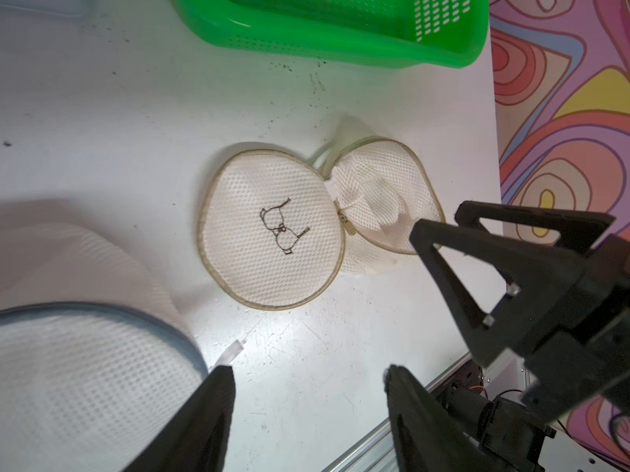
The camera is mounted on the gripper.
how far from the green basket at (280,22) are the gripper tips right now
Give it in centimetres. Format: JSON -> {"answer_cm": 21.3}
